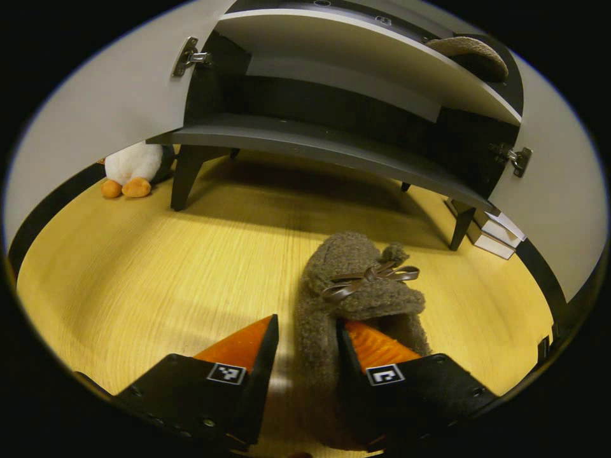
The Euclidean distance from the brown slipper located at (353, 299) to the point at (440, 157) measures 459 mm.
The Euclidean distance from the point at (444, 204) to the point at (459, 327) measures 472 mm.
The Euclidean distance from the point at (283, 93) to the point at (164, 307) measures 470 mm.
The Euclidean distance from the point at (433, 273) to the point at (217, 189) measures 359 mm.
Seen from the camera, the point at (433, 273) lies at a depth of 246 mm.
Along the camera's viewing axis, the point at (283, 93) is 348 mm out.
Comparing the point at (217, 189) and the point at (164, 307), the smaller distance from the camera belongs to the point at (164, 307).
